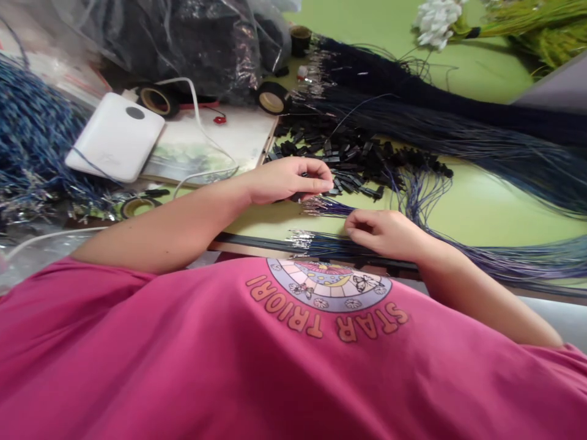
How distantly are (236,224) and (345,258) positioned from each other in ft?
0.615

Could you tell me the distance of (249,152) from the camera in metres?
0.308

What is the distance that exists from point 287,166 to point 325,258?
0.184m

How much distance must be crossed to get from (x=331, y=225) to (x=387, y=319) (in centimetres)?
18.5

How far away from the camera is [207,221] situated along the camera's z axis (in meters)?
0.226

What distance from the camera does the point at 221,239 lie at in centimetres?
30.1

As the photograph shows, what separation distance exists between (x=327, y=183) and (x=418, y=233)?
13.0 centimetres

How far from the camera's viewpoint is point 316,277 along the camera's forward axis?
0.623ft

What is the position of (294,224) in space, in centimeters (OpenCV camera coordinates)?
(0.2, 1.0, 30.8)

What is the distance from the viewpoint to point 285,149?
332mm

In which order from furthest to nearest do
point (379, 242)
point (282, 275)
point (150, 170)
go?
point (150, 170) > point (379, 242) > point (282, 275)

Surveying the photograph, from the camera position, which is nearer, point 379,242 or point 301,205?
point 379,242

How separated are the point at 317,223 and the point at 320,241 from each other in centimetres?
3.8

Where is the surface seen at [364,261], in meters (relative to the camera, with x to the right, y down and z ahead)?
(0.113, 0.087, 0.301)

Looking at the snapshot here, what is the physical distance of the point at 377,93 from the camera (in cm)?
35.2

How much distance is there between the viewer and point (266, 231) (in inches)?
11.88

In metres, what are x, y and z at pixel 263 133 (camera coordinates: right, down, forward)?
(-0.050, -0.194, 0.326)

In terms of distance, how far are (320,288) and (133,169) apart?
1.090ft

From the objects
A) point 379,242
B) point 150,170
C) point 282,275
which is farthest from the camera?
point 150,170

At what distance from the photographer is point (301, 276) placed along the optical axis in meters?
0.188

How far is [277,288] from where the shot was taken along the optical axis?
0.555 ft
